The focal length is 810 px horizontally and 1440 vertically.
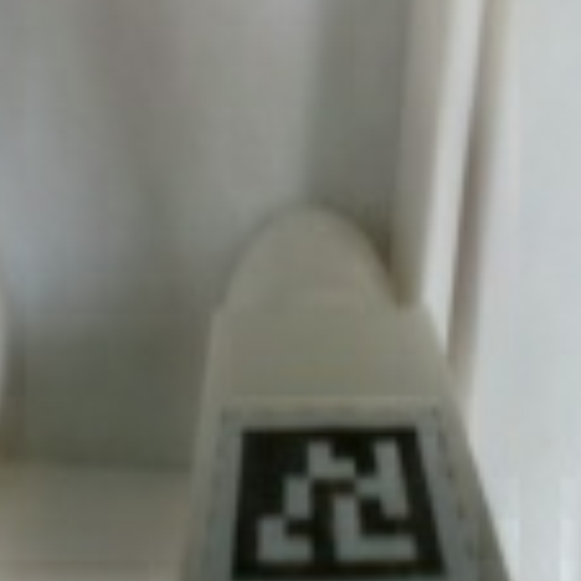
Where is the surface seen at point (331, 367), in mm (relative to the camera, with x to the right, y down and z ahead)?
(5, 5, 94)

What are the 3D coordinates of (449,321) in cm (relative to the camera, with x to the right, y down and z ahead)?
(2.3, 0.3, 11.7)

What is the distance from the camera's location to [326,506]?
0.259 feet

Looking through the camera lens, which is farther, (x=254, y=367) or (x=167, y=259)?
(x=167, y=259)

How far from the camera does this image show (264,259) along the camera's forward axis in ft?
0.440

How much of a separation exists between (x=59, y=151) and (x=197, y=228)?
2.4 cm

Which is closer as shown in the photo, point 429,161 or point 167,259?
point 429,161

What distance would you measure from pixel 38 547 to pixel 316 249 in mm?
52

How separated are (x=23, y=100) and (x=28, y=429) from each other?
0.033m

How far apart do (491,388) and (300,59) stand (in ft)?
0.145

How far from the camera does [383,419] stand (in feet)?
0.288

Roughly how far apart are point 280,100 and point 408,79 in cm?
2.1

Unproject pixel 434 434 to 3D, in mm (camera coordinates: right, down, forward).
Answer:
(15, 9, 86)

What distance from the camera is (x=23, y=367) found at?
0.464ft

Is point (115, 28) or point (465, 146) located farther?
point (115, 28)

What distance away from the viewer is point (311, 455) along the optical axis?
8.4cm

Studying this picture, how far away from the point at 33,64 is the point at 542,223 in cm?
8.0

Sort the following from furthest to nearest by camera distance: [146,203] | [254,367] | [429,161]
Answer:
[146,203] > [429,161] > [254,367]

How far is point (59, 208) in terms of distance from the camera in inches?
5.39

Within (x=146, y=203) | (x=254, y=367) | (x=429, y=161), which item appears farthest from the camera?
(x=146, y=203)

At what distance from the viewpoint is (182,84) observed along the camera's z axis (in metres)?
0.135

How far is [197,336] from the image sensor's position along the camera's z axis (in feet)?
0.469

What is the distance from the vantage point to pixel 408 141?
133 millimetres
